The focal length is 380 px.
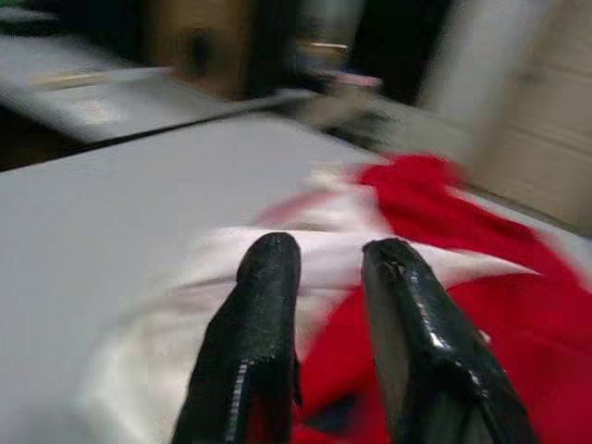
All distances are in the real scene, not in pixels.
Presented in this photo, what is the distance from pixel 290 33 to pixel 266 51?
0.081 m

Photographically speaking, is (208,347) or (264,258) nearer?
(208,347)

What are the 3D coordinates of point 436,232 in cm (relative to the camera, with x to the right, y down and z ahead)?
(13.1, 0.9, 35.7)

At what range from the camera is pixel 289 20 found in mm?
840

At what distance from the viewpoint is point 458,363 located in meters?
0.059

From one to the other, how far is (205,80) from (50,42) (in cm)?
43.0

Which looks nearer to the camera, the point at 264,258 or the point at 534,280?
the point at 264,258

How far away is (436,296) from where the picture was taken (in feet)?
0.227

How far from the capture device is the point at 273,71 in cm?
88.6

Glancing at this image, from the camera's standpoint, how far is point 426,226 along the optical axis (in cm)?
36.3

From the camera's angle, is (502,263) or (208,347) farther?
(502,263)

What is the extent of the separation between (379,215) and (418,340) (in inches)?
12.38

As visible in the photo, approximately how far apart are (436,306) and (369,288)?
25 millimetres

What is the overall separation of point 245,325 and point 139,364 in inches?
8.45

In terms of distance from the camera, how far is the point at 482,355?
2.37 inches

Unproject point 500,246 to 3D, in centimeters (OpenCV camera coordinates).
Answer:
(18.3, 2.1, 33.9)

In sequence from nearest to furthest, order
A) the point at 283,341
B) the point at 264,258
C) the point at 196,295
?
the point at 283,341
the point at 264,258
the point at 196,295

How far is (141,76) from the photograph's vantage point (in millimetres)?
856

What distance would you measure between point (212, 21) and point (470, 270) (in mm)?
744

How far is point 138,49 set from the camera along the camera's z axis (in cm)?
87.8

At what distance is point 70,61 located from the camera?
84.2cm

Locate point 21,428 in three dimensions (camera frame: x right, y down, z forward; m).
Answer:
(-0.158, 0.117, 0.214)

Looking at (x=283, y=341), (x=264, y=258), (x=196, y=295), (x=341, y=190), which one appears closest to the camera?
(x=283, y=341)
